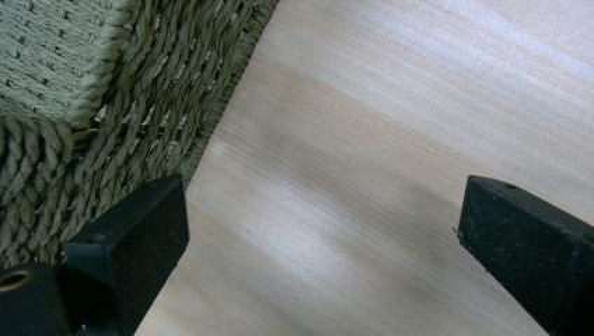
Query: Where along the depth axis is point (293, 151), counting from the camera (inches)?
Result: 5.4
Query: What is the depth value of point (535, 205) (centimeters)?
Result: 7.1
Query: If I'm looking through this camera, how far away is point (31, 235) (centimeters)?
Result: 9.0
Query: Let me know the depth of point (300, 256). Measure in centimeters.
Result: 13.9
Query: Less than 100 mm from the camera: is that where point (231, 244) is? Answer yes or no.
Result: No.
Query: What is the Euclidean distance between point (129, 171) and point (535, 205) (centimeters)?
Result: 12.4
